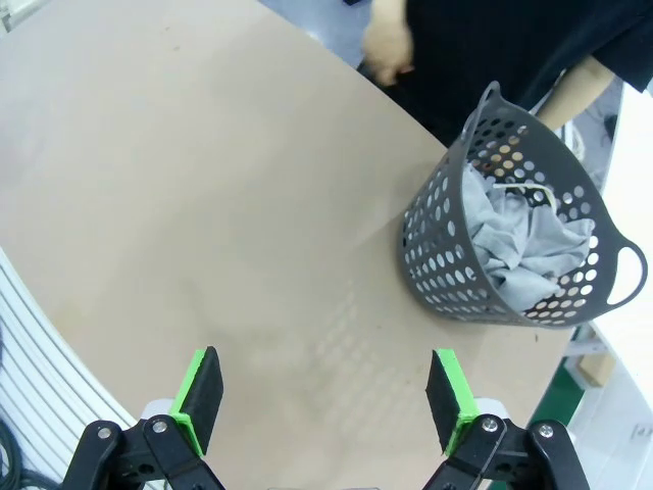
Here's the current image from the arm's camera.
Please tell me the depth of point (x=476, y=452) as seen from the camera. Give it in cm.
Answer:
About 8.1 centimetres.
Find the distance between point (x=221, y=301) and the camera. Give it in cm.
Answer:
I'd estimate 43.1 centimetres.
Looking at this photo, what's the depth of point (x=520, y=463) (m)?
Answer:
I'd say 0.082 metres.
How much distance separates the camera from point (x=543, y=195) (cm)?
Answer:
Maybe 42.1 centimetres.
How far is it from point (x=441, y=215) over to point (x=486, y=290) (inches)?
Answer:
Approximately 3.3 inches.
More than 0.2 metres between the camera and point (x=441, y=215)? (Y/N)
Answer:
Y.
